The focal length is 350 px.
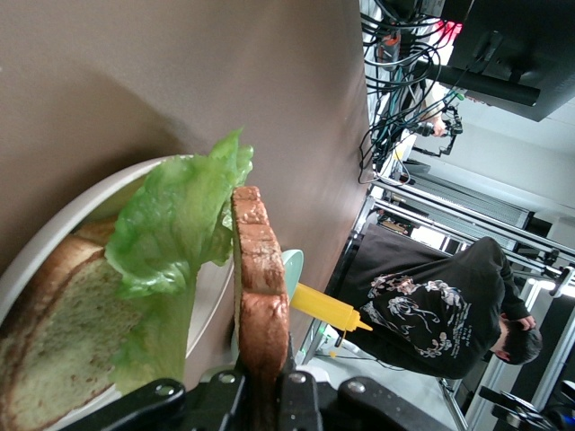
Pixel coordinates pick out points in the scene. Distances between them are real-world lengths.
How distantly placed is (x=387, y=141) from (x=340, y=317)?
2.190 ft

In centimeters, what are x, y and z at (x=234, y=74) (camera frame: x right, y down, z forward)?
(-4.0, -10.2, 24.4)

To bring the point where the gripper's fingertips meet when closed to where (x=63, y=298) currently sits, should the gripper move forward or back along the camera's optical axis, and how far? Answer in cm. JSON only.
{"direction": "back", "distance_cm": 2.1}

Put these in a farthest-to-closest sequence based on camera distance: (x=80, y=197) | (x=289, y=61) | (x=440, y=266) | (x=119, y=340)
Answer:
(x=440, y=266), (x=289, y=61), (x=119, y=340), (x=80, y=197)

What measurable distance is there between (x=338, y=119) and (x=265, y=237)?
44.9 centimetres

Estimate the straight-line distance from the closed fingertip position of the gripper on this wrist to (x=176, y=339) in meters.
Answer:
0.048

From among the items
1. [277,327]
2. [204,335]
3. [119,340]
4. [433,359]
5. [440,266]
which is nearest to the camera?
[277,327]

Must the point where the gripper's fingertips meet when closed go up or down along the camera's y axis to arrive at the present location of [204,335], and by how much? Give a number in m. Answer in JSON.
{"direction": "down", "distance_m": 0.069}

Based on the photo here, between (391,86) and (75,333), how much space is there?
69.8 centimetres

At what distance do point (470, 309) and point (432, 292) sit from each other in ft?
0.432

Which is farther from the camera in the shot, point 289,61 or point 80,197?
point 289,61

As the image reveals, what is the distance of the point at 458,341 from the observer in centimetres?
118.9

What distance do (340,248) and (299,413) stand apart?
4.188 ft

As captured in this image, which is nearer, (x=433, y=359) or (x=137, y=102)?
(x=137, y=102)

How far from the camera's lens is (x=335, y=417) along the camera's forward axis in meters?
0.107

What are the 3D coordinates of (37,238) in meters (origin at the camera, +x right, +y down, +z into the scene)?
(-0.107, 0.008, 0.145)

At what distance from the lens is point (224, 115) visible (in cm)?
25.4

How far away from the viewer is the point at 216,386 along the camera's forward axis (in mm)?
113

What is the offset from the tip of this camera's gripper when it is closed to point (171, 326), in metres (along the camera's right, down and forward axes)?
(-0.050, -0.008, 0.010)

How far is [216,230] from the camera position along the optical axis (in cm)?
18.1

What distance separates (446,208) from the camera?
140.6cm

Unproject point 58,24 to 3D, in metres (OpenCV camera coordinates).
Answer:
(-0.087, -0.073, 0.129)

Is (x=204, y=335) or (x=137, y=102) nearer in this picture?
(x=137, y=102)

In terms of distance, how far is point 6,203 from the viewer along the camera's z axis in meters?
0.137

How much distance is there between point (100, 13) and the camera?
14.1 centimetres

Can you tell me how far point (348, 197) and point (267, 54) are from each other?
751 millimetres

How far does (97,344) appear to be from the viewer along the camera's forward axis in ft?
0.593
